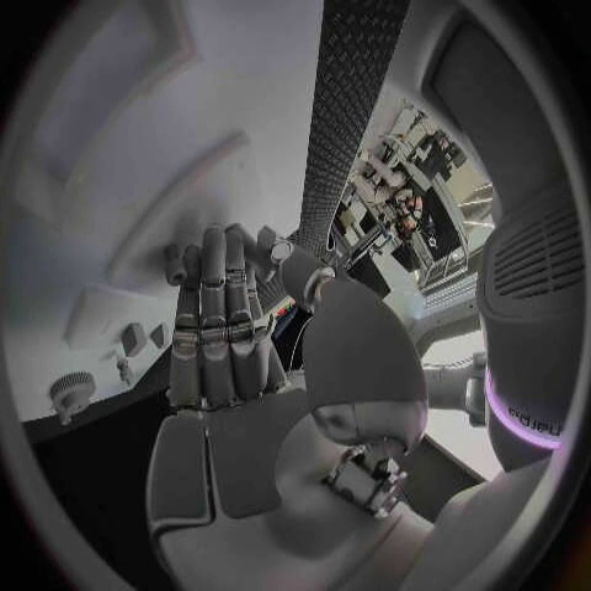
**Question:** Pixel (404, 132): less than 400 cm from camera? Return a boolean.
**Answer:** True

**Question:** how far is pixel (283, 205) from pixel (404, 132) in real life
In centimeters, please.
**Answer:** Straight line: 279.3 cm.

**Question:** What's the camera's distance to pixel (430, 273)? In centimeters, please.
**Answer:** It's about 276.8 cm away.

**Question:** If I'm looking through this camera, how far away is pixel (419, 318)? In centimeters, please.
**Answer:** 327.8 cm from the camera.

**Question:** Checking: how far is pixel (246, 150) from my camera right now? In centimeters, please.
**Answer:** I'd say 7.8 cm.

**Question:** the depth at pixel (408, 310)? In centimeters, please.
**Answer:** Approximately 336.2 cm.

